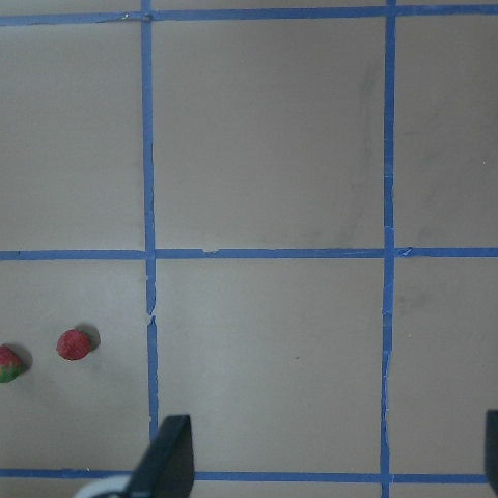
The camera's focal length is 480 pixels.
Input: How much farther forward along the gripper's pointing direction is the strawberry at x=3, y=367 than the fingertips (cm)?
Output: 30.8 centimeters
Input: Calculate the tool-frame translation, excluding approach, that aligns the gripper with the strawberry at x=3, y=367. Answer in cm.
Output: 31.1 centimeters to the left, 9.2 centimeters down
